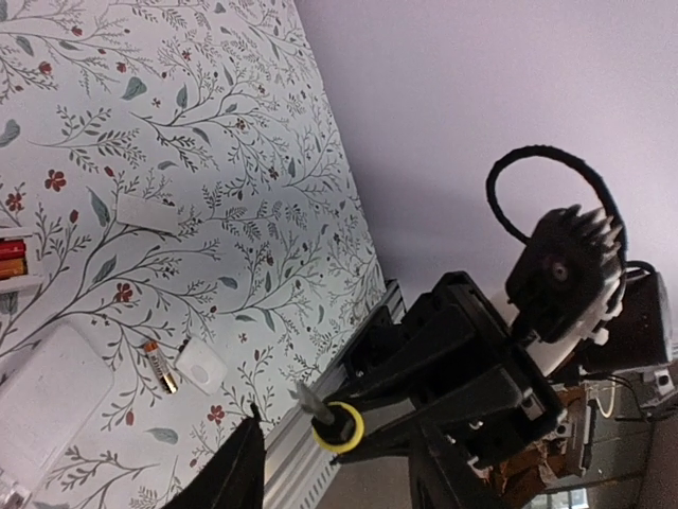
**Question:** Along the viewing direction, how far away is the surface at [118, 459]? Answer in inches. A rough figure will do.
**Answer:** 7 inches

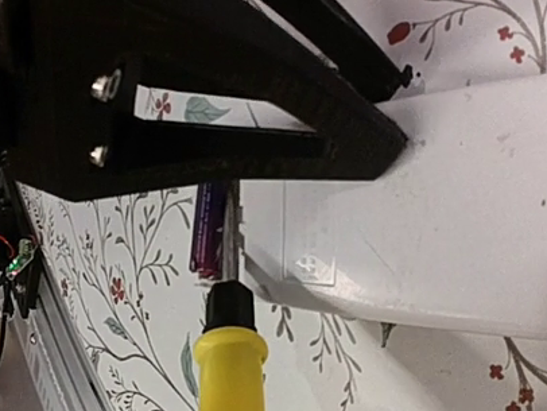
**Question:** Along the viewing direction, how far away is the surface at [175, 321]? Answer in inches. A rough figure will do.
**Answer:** 8 inches

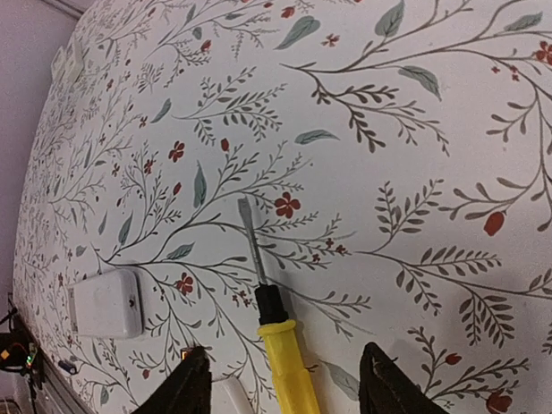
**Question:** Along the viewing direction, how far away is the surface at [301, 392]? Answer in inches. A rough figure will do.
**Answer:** 5 inches

